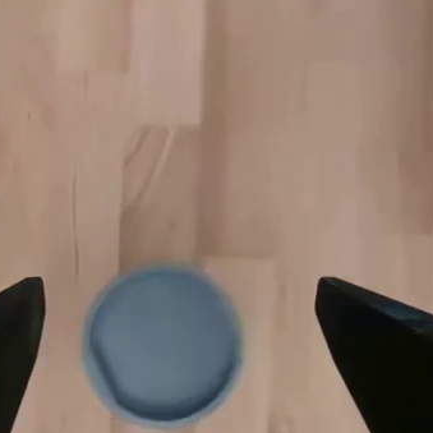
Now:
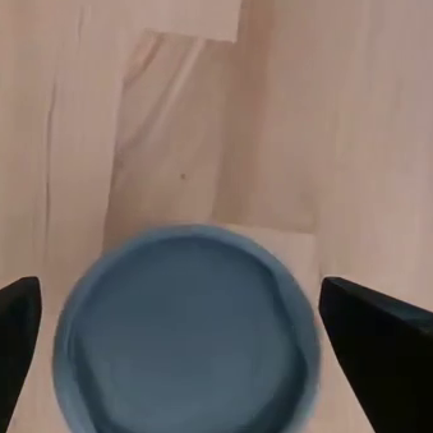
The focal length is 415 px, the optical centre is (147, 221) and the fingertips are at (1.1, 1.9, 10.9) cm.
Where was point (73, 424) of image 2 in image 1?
[97, 390]
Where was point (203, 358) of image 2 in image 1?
[174, 346]
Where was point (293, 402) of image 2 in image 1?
[227, 372]
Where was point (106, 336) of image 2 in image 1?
[113, 334]
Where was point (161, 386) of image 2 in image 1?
[149, 365]
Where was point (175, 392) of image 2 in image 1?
[158, 369]
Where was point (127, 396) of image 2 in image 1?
[130, 373]
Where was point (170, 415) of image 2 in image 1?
[156, 384]
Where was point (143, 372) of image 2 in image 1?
[138, 357]
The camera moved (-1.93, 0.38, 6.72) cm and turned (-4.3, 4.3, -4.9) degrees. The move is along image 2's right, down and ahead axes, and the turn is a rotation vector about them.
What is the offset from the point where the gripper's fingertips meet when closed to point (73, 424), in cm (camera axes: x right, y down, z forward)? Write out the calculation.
In image 1: (97, 390)
Lens distortion: small
Corrected for the turn = (97, 390) rotated by (4.3, -4.3, 4.9) degrees = (54, 351)
Shift in y = 351 - 424 = -73 px
Pixels from centre = 351 - 221 = 130 px
Depth = (focal length · move down - pixels from centre · move ahead) / shift = (415 · 0.38 - 130 · 6.72) / (-73) = (157.7 - 873.6) / (-73) = -715.9 / (-73) = 9.8 cm
Right of the camera = (x - centre x) · depth / focal length = (73 - 147) · 9.8 / 415 = -1.7 cm
Down from the camera = (y - centre y) · depth / focal length = (424 - 221) · 9.8 / 415 = 4.8 cm
From the fingertips = (right, down, depth) - fingertips = (-1.7, 4.8, 9.8) - (1.1, 1.9, 10.9) = (-2.8, 2.9, -1.1) cm
Would the fingertips close on that exact spot? no
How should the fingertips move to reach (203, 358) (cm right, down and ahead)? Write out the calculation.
In image 1: (174, 346)
Lens distortion: small
Corrected for the turn = (174, 346) rotated by (4.3, -4.3, 4.9) degrees = (133, 313)
Shift in x = 133 - 203 = -70 px
Pixels from centre = 133 - 147 = -14 px
Depth = (focal length · move right - pixels from centre · move ahead) / shift = (415 · (-1.93) - (-14) · 6.72) / (-70) = (-800.95 - (-94.08)) / (-70) = -706.87 / (-70) = 10.1 cm
Right of the camera = (x - centre x) · depth / focal length = (203 - 147) · 10.1 / 415 = 1.4 cm
Down from the camera = (y - centre y) · depth / focal length = (358 - 221) · 10.1 / 415 = 3.3 cm
From the fingertips = (right, down, depth) - fingertips = (1.4, 3.3, 10.1) - (1.1, 1.9, 10.9) = (0.3, 1.4, -0.8) cm
Would the fingertips close on that exact spot? maybe
